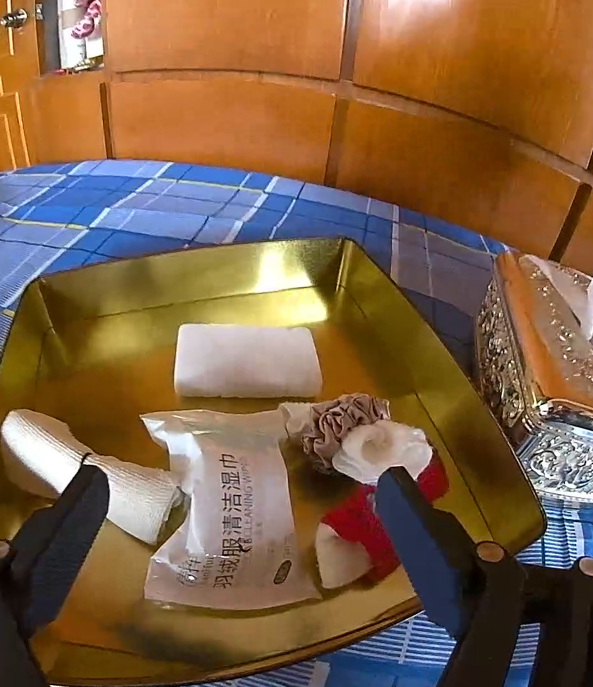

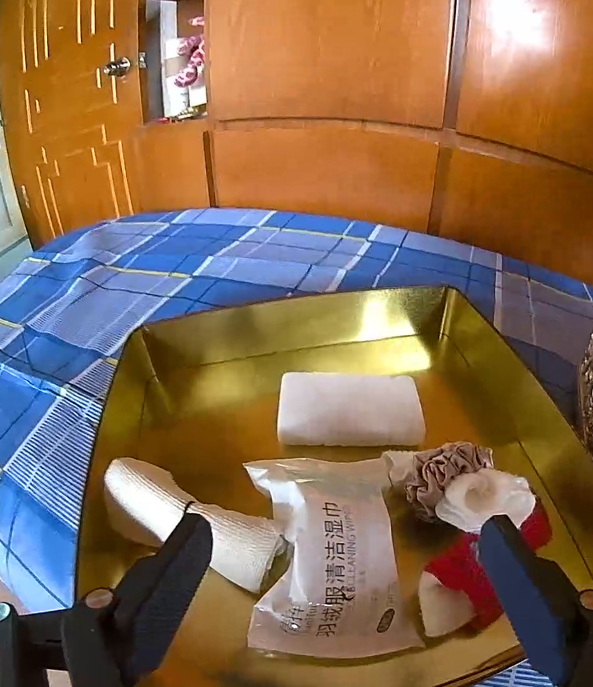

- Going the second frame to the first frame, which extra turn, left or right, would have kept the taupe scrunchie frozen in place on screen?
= left
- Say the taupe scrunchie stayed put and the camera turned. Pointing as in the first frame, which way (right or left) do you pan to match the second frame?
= left
